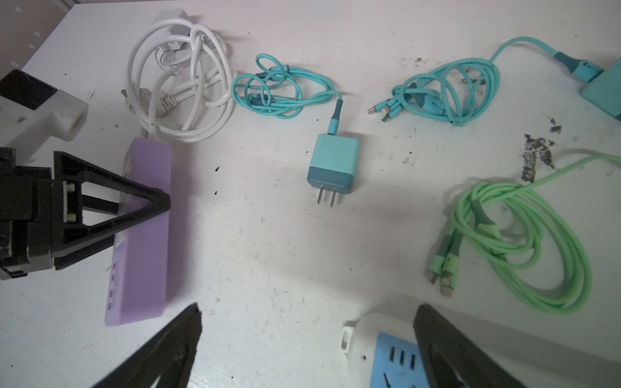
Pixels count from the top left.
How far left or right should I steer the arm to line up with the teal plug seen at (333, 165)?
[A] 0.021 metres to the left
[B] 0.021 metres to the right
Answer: B
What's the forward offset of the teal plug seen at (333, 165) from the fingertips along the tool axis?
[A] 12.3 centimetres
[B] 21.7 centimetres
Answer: A
